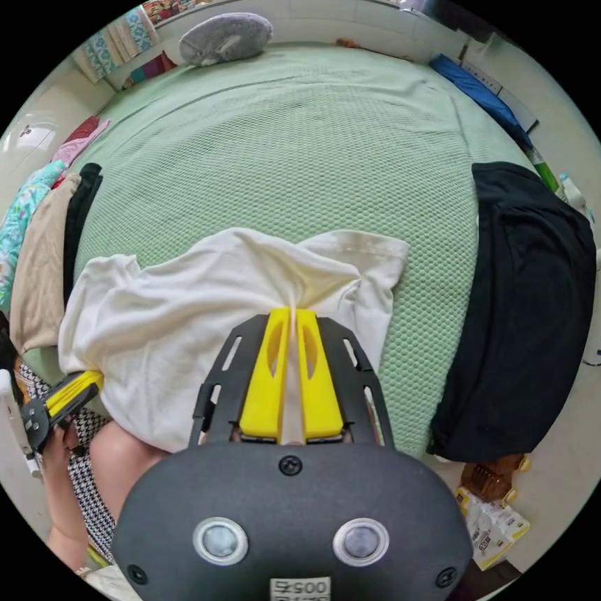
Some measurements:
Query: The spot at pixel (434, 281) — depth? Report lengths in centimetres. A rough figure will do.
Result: It's about 18 centimetres away.
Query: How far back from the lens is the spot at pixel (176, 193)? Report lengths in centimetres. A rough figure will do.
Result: I'd estimate 22 centimetres.
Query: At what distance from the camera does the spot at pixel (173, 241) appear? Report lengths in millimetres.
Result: Depth: 202 millimetres.
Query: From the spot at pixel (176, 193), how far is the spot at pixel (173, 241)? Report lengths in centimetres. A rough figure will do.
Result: Around 8 centimetres, point to point.
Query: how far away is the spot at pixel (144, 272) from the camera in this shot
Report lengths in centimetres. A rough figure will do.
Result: Depth: 18 centimetres.
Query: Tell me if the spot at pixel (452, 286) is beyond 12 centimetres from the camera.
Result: Yes
